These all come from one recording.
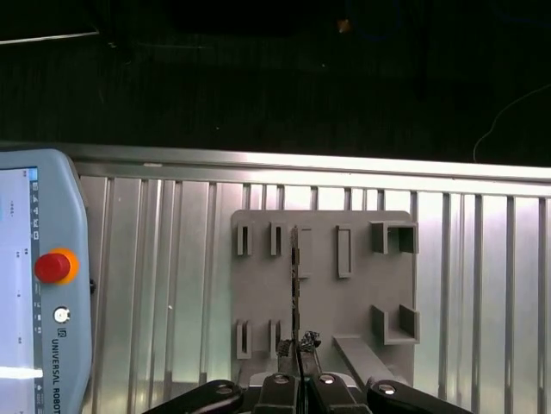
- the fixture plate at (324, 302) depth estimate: 388mm.
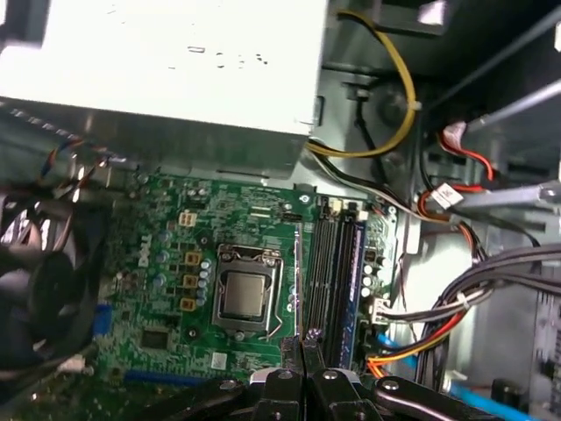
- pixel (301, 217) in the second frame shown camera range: 280mm.
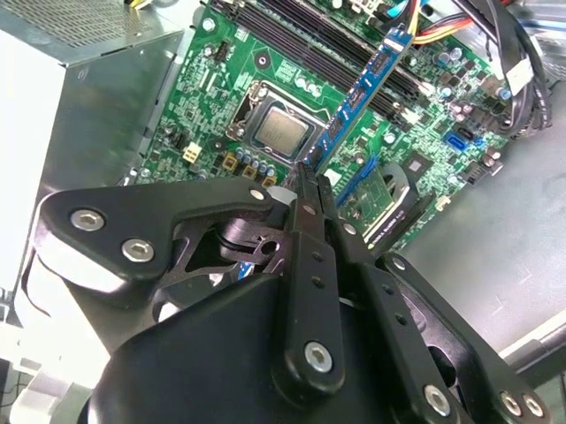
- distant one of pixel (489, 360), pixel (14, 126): Pixel (14, 126).
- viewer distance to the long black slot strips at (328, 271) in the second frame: 278mm.
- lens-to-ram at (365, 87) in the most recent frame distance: 169mm.
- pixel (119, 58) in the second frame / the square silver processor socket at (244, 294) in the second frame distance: 188mm.
